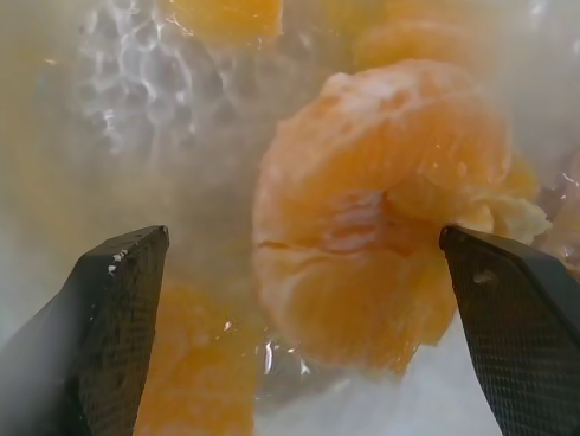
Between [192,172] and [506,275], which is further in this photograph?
[192,172]

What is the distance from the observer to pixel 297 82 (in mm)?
116

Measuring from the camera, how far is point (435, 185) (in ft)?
0.32

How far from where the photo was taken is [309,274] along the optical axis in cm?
9.4

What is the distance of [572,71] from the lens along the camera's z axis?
0.13 m

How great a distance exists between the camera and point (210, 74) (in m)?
0.11

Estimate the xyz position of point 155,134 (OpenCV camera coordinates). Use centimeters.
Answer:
(-3.2, -2.0, 10.8)

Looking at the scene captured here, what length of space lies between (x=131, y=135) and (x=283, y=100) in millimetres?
38

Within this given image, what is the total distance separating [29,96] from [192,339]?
0.07m

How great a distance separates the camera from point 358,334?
9.9 cm

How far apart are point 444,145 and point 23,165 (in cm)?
9.2

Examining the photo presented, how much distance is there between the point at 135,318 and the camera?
0.08 m

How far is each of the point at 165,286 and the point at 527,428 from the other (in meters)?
0.07

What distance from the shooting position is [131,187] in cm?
10.7

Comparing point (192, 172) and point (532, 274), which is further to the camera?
point (192, 172)

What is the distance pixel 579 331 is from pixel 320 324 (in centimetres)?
4.6

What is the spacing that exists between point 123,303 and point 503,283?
63 millimetres

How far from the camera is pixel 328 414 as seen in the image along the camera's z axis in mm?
116

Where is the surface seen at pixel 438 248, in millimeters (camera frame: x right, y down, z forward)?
(32, 7, 104)

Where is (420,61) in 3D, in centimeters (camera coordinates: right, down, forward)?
(2.8, -3.4, 10.1)
